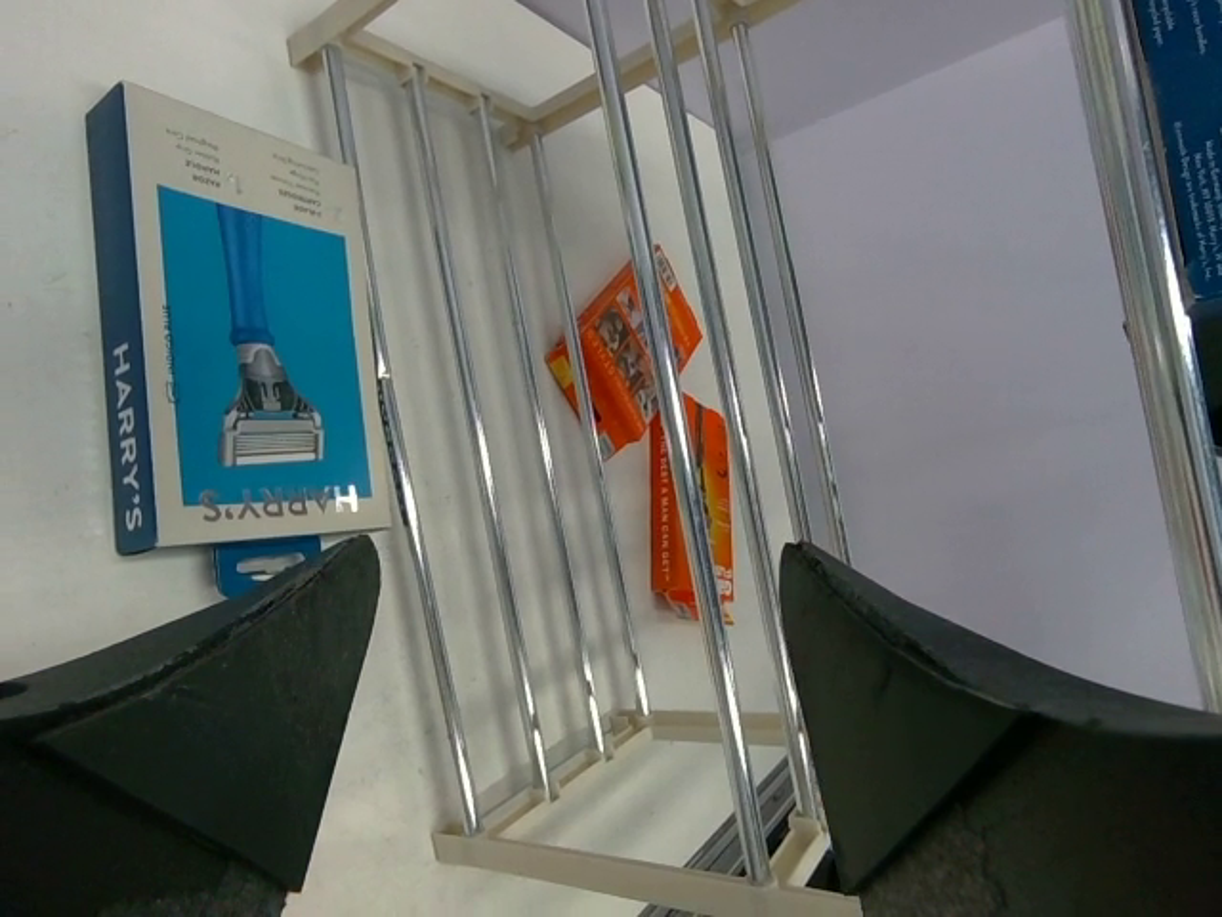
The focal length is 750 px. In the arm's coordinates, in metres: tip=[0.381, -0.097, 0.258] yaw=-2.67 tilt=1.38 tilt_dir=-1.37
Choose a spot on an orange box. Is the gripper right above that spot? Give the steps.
Orange box: at (617, 358)
Going straight down, the gripper lands at: (88, 636)
Offset right in the image ~ 0.302 m
Offset up in the image ~ 0.247 m
Image right, in the arm's axes = (cos(yaw), sin(yaw)) = (cos(-2.67), sin(-2.67)) = (-0.891, -0.454)
Image up, in the arm's axes = (-sin(yaw), cos(yaw)) = (0.454, -0.891)
Move = offset right * image right + offset up * image up = 0.302 * (-0.891, -0.454) + 0.247 * (0.454, -0.891) = (-0.157, -0.357) m
New position = tip + move = (0.381, -0.097) + (-0.157, -0.357) = (0.224, -0.454) m
Distance to move = sqrt((-0.157)**2 + (-0.357)**2) = 0.390 m
Lined up (within 0.02 m)? 0.390 >= 0.02, so no
